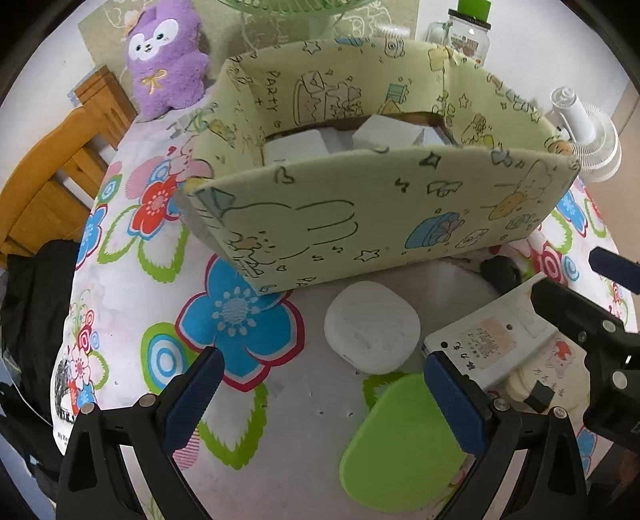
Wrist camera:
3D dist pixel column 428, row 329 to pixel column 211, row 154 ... 14.5 centimetres
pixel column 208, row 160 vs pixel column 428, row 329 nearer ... pixel column 208, row 160
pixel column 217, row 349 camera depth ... 10.4 centimetres
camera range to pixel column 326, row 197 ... 7.2 centimetres
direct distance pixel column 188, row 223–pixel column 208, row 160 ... 2.5 centimetres
